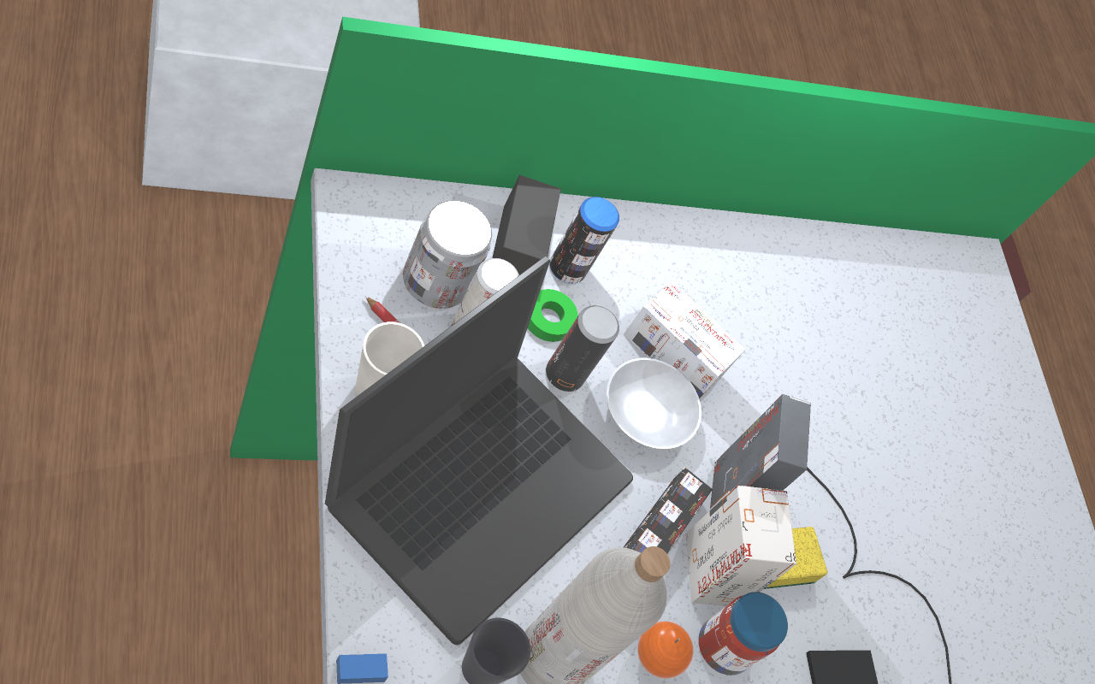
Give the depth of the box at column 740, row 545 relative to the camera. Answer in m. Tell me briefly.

I'd say 1.47 metres.

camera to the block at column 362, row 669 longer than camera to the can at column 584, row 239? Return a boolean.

False

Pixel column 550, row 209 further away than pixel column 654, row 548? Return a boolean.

True

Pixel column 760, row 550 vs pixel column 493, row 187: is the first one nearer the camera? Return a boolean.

True

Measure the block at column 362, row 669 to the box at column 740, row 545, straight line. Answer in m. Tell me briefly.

0.44 metres or so.

